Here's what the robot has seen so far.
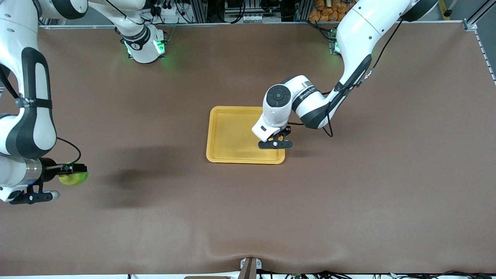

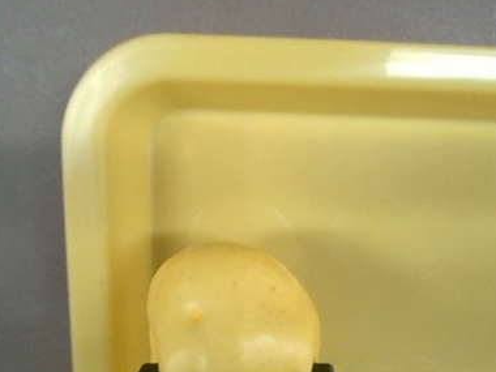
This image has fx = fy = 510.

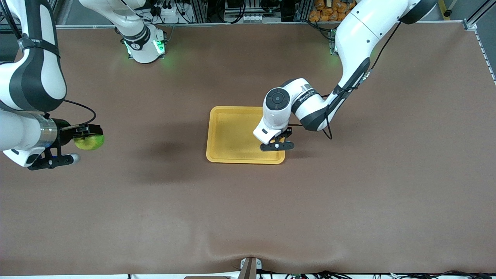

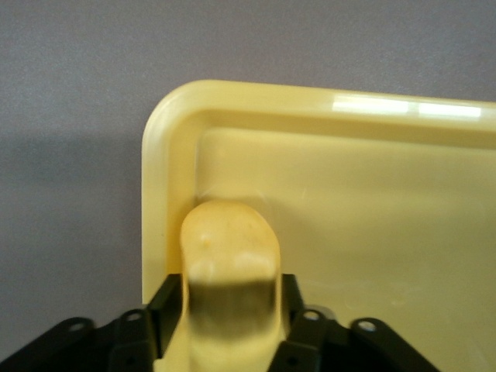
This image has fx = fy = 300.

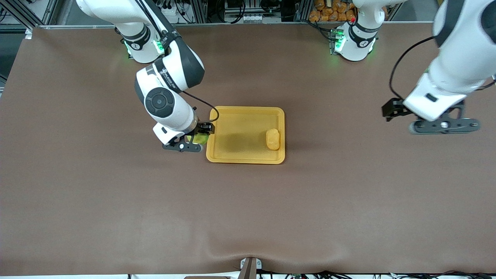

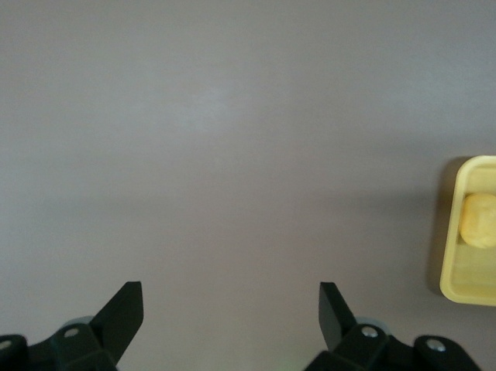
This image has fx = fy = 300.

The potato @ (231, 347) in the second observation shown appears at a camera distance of 141mm.
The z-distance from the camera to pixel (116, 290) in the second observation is 201mm.
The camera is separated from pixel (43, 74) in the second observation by 205mm.
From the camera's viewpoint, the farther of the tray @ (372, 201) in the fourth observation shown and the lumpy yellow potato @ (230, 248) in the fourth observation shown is the tray.
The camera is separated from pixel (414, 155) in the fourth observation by 193mm.
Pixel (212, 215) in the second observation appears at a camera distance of 209mm.
